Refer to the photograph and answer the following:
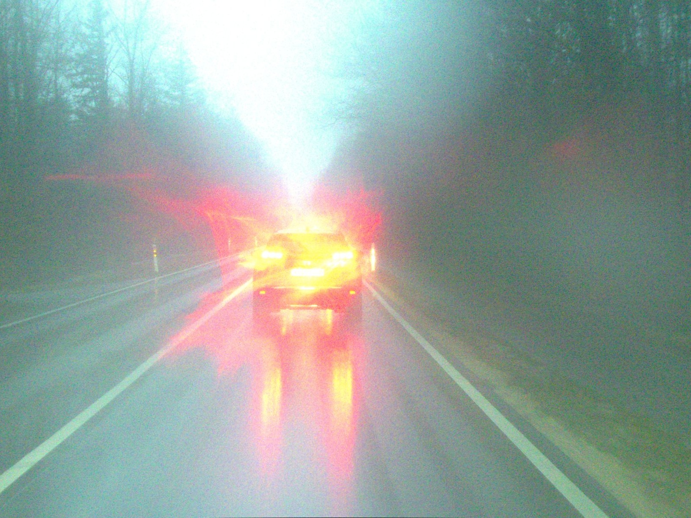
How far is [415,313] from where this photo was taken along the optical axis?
74.2 feet

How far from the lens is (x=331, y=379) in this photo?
880 inches

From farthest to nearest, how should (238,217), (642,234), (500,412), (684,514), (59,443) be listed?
(642,234) > (238,217) > (500,412) > (59,443) > (684,514)

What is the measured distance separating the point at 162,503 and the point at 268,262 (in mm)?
14427

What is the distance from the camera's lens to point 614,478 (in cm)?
938

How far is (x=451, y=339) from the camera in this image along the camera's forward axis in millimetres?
20649

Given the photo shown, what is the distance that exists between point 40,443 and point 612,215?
31926 millimetres

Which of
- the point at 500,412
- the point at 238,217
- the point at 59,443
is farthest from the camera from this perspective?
the point at 238,217

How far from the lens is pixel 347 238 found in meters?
22.4

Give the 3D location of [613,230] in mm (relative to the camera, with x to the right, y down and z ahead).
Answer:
(7275, -772, 40290)

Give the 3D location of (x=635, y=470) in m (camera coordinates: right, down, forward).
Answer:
(1.92, 1.39, 9.80)

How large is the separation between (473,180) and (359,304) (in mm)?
53147

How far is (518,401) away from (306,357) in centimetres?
904

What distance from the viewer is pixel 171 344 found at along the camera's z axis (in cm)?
1804

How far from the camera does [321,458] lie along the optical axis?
22420 millimetres

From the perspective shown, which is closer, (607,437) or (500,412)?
(607,437)

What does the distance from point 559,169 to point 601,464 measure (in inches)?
1605

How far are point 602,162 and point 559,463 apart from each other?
3118cm

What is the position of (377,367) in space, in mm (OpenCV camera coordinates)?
(484, 1635, 22481)

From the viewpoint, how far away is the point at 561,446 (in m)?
11.0

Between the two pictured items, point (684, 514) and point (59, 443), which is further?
point (59, 443)

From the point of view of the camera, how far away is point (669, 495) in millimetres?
8590

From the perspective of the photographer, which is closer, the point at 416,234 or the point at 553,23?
the point at 416,234
